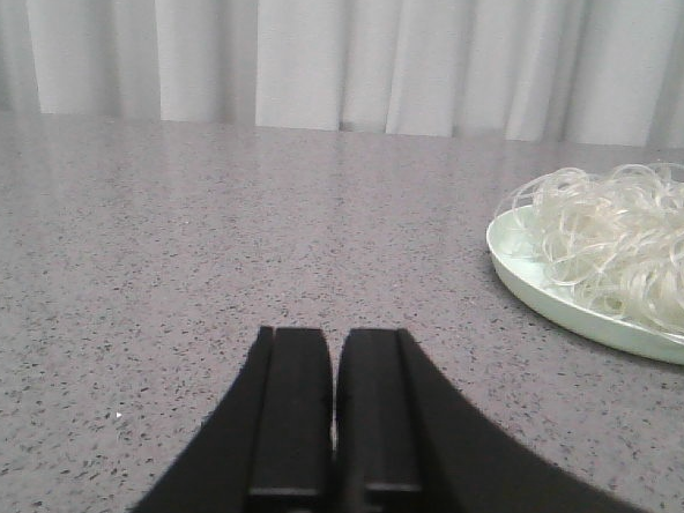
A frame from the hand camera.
Compared with point (654,212), is point (419,280) closer to the camera? Answer yes or no. no
Camera-to-point (139,510) range? Report lengths in m. Digits only. 0.065
Judge whether point (50,326) lies more than 0.49 m away from the camera. Answer yes or no. no
please estimate depth for point (371,483)
Report lengths in m. Digits only. 0.077
